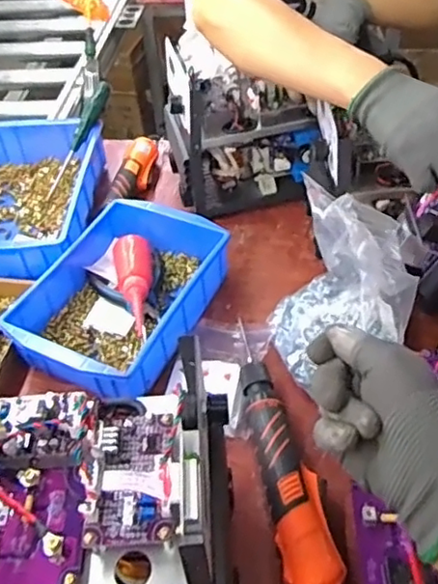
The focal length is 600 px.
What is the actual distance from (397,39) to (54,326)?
1.541 metres

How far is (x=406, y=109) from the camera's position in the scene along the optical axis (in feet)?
1.781

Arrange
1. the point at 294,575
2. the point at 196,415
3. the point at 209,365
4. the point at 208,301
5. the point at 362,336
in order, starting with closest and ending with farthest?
the point at 362,336, the point at 196,415, the point at 294,575, the point at 209,365, the point at 208,301

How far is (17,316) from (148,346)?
170 mm

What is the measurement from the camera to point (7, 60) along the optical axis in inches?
68.17

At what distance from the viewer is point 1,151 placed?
0.982 meters

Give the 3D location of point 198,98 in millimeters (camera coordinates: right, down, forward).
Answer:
(-26, -240, 730)

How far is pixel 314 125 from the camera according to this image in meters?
0.805

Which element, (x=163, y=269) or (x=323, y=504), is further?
(x=163, y=269)

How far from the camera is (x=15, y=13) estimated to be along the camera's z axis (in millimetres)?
1809

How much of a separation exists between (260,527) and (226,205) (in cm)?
45.9

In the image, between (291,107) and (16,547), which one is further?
(291,107)

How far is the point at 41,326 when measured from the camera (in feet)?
2.417

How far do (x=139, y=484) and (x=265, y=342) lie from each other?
329 mm

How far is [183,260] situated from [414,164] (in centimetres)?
36.4

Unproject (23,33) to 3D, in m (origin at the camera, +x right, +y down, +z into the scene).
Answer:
(-0.602, -0.794, 1.780)

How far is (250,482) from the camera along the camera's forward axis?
61.6 cm

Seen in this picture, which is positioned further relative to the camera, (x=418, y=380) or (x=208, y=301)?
(x=208, y=301)

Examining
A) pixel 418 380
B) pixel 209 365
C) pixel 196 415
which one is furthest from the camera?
pixel 209 365

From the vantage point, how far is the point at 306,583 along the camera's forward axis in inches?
20.50

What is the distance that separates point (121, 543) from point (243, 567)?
0.607 feet

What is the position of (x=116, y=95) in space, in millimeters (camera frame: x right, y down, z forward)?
(-401, -768, 2288)

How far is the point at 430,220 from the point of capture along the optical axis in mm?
567
